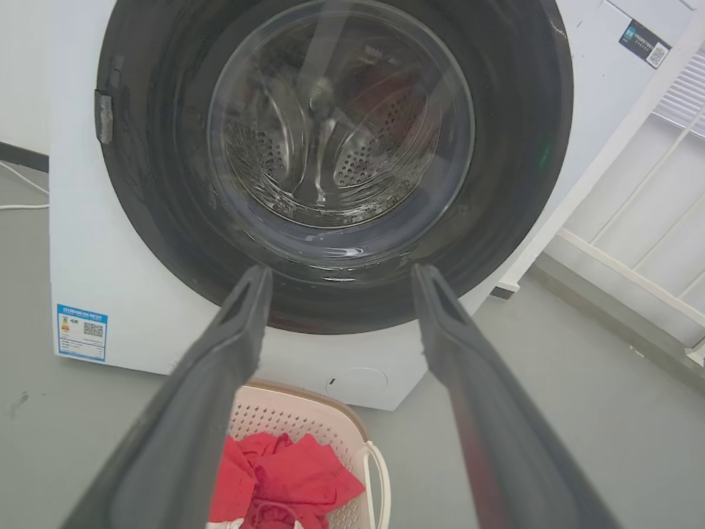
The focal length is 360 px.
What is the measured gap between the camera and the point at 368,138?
1.488 feet

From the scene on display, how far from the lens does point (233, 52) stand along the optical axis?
0.358m

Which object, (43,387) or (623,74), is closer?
(623,74)

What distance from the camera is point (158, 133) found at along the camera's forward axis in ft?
1.195

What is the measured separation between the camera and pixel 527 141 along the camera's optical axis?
39.5 cm

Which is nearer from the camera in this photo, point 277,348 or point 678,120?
point 277,348

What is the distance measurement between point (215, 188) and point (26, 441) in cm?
44.6

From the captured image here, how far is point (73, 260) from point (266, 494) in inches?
15.57

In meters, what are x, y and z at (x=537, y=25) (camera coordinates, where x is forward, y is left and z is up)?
(0.322, -0.170, 0.220)

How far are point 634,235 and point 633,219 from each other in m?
0.080

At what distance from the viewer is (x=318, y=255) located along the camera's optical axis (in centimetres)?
51.4

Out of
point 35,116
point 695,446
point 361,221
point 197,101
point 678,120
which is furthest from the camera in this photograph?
point 678,120

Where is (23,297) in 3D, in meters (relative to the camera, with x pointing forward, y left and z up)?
(0.649, 0.616, -0.062)

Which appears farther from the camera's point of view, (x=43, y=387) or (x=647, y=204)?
(x=647, y=204)

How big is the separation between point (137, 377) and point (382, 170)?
53.8cm

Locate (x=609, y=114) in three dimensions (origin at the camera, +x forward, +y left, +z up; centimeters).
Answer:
(42.3, -30.8, 17.9)

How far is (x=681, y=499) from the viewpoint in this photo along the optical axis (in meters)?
0.918

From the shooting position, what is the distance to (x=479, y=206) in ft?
1.463

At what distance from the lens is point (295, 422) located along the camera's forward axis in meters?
0.564

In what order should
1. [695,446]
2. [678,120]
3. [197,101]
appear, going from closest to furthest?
[197,101]
[695,446]
[678,120]

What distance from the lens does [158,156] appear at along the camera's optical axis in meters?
0.376

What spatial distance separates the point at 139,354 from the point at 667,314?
7.434ft

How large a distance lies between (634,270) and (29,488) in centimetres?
225.4
